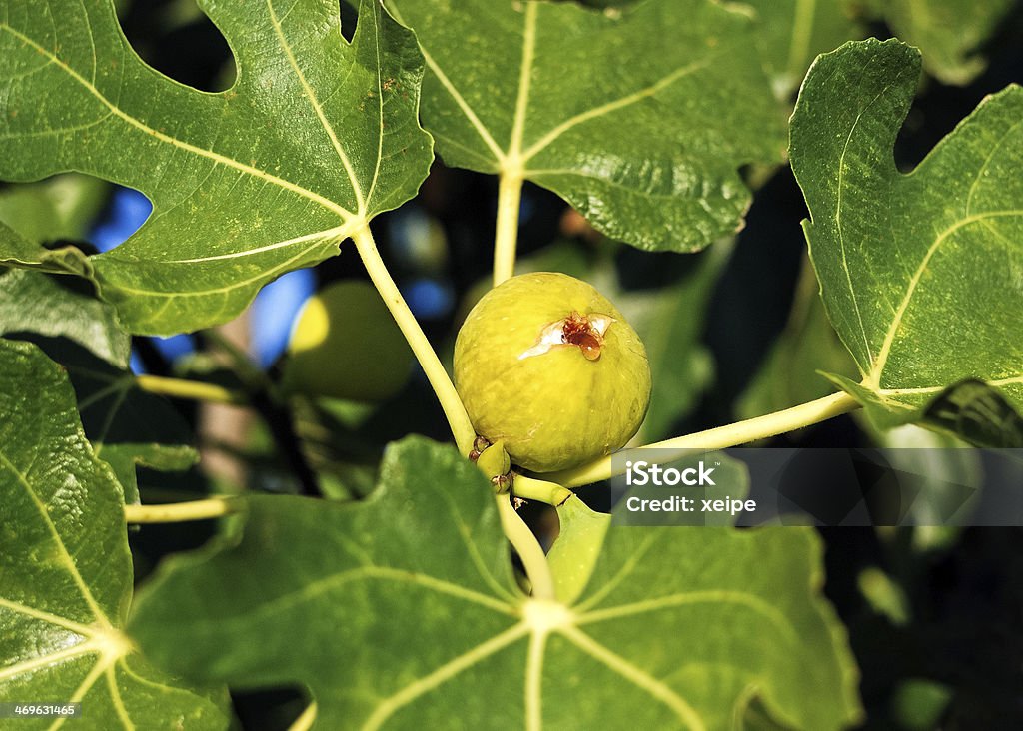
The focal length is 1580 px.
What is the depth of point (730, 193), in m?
0.449
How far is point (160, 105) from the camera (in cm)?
39.9
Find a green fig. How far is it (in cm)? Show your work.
Pixel: (550, 372)
Edge pixels: (483, 297), (620, 447)
Size in pixels = sqrt((620 - 483)^2 + (447 - 297)^2) = 203 px
True size ≈ 4.6 cm
Distance = focal length * true size / size in pixels = 1580 * 4.6 / 203 = 35.8 cm
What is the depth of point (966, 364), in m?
0.392
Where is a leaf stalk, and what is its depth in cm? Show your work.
Pixel: (416, 341)
Edge pixels: (358, 228), (471, 448)
Size in pixels = sqrt((471 - 358)^2 + (448 - 228)^2) = 247 px
True size ≈ 5.9 cm
Distance = focal length * true size / size in pixels = 1580 * 5.9 / 247 = 37.7 cm
